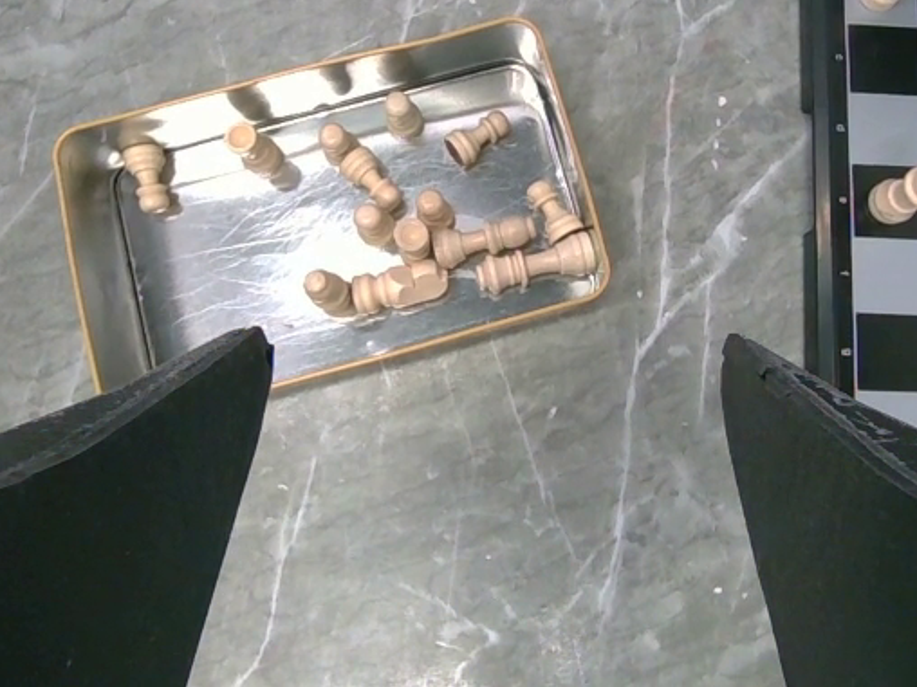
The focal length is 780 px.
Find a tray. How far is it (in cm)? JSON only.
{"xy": [190, 274], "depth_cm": 33.0}
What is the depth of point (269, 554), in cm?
31.6
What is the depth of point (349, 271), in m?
0.332
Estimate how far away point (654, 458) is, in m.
0.325
